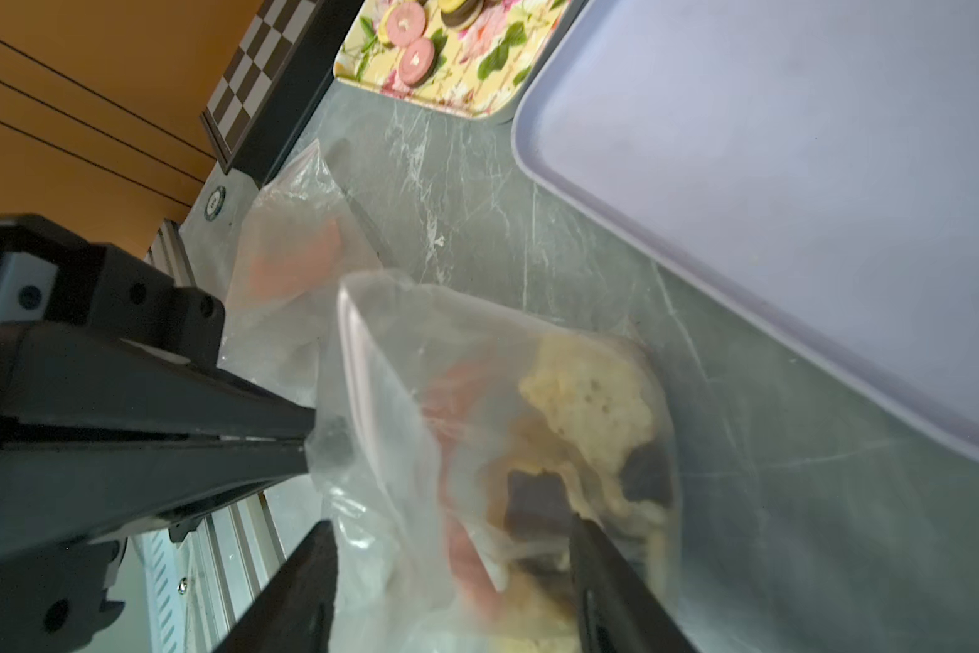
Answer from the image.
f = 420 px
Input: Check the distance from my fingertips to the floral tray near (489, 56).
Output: Approx. 25.1 cm
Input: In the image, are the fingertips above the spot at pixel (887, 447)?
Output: No
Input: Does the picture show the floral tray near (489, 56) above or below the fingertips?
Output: Above
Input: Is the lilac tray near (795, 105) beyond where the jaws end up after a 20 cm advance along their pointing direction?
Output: No
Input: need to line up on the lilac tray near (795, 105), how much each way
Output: Right by 12.2 cm, up by 7.9 cm
